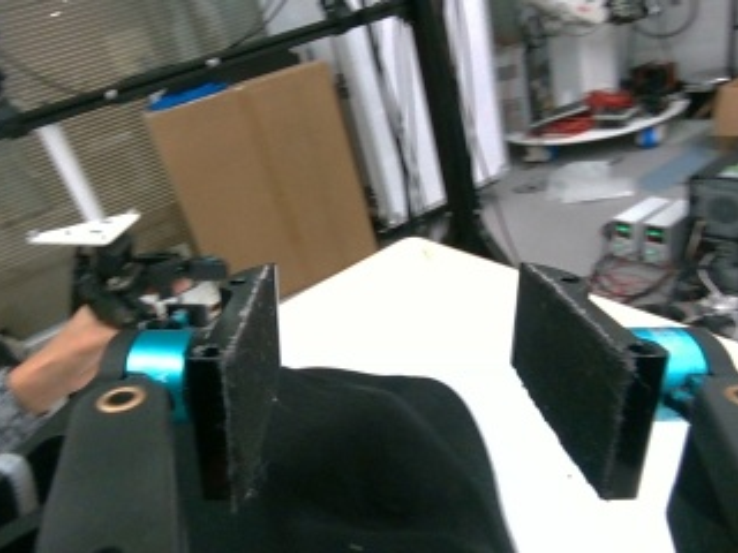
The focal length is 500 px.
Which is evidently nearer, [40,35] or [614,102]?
[40,35]

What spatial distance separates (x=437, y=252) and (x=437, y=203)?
1.490 meters

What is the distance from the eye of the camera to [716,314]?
56.99 inches

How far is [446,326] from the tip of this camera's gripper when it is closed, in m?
0.507

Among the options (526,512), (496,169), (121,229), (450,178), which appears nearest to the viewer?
(526,512)

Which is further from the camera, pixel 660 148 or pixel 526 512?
pixel 660 148

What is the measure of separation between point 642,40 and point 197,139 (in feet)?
8.934

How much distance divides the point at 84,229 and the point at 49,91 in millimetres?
2085

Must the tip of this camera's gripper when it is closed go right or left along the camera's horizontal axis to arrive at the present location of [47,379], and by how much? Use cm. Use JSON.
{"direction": "left", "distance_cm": 30.9}

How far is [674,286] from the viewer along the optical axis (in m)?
1.572

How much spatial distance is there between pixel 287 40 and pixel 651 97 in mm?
2339

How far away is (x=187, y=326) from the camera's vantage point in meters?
0.471

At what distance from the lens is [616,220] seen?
70.15 inches

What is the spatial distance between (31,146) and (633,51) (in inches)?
130.84

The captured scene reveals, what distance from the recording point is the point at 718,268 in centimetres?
151.5

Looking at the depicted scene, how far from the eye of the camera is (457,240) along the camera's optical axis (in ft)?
5.397

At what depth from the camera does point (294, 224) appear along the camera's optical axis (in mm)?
1990

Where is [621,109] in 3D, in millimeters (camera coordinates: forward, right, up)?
(2716, 1340, 889)

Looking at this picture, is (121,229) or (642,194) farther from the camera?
(642,194)

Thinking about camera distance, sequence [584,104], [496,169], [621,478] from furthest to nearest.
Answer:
[584,104] → [496,169] → [621,478]

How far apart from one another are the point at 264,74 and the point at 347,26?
2.533 feet

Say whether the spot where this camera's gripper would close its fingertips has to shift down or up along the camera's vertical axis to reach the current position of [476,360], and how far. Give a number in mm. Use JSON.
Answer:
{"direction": "down", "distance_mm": 81}

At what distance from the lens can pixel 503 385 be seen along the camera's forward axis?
0.493 meters

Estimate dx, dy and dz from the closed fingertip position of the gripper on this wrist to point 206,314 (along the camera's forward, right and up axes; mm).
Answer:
(380, -166, -30)

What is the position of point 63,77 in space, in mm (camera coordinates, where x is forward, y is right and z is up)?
(2071, -1311, 856)

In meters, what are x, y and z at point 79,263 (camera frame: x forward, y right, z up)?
(0.456, -0.272, 0.012)

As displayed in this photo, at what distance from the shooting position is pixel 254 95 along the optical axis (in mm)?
1803
